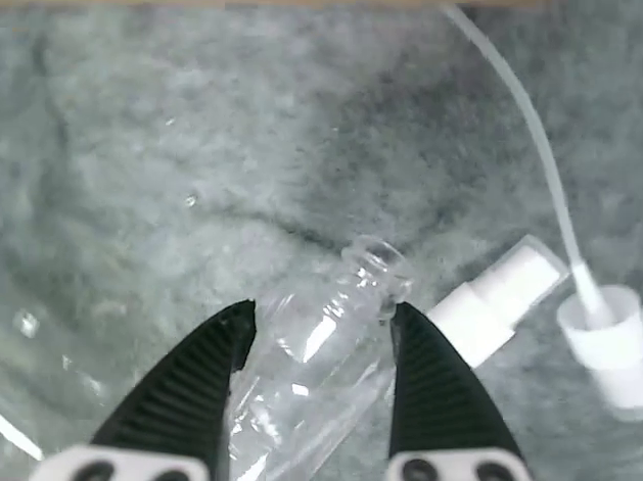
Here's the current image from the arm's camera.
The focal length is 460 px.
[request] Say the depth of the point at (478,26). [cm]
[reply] Maybe 12.7 cm.
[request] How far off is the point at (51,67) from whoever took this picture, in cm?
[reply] 14.1 cm.
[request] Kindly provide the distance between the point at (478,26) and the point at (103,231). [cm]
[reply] About 13.7 cm apart.
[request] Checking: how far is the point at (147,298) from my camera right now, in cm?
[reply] The depth is 17.4 cm.
